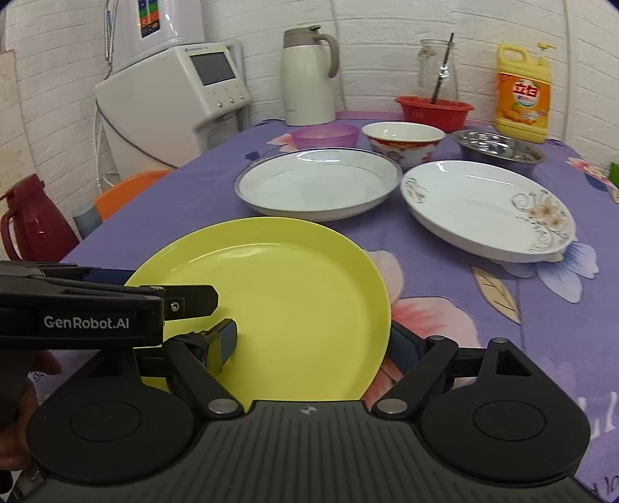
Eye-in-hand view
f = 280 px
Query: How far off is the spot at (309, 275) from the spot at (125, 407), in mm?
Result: Somewhere around 140 millimetres.
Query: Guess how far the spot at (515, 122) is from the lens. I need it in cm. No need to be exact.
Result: The spot at (515, 122) sits about 49 centimetres away.
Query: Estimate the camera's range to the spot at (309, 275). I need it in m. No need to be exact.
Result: It's about 0.18 metres away.
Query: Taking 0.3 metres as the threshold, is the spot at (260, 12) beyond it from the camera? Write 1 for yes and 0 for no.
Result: 1
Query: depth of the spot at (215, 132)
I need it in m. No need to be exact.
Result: The depth is 0.72 metres.
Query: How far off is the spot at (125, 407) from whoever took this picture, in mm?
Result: Around 47 millimetres.
